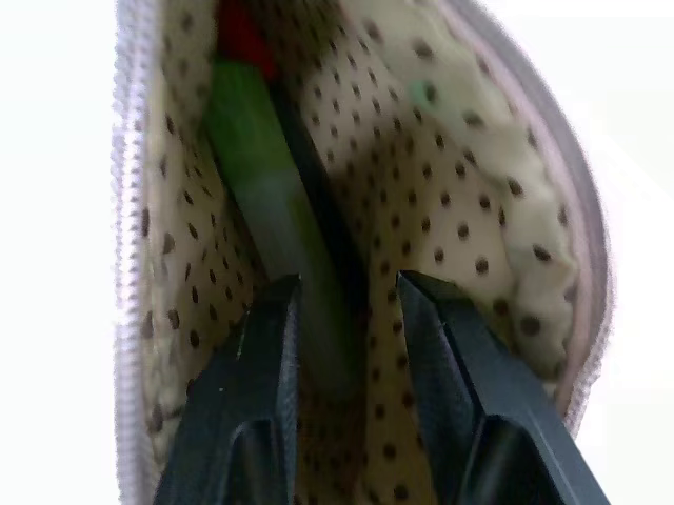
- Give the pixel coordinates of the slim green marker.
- (x=268, y=211)
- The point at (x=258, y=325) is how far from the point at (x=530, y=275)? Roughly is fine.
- 48 millimeters.
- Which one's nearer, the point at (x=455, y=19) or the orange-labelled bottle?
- Orange-labelled bottle not visible.
